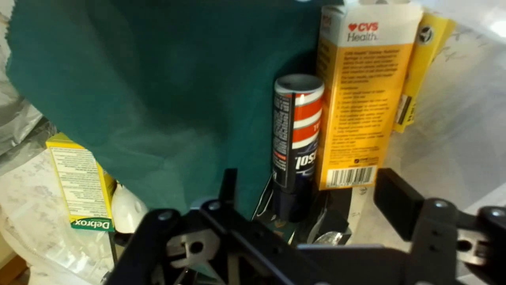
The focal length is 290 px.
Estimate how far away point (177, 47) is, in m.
0.15
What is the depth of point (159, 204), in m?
0.21
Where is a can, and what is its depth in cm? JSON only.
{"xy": [299, 88], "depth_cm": 20.1}
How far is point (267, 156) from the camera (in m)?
0.25
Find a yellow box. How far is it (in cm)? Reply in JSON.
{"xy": [87, 183], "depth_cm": 27.4}
